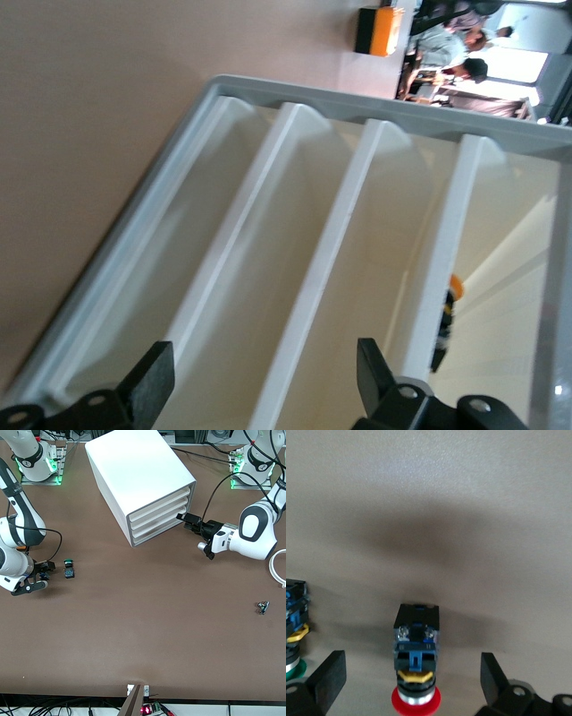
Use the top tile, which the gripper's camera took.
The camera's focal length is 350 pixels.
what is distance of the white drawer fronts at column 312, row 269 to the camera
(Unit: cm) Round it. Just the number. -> 20
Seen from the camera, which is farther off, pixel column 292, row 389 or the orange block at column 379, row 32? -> orange block at column 379, row 32
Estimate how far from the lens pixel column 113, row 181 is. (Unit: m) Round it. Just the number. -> 0.24
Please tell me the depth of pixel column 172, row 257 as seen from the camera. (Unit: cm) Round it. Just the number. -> 26
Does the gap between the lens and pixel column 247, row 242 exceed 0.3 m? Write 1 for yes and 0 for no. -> 0
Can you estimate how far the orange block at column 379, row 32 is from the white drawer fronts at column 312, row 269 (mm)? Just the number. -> 585
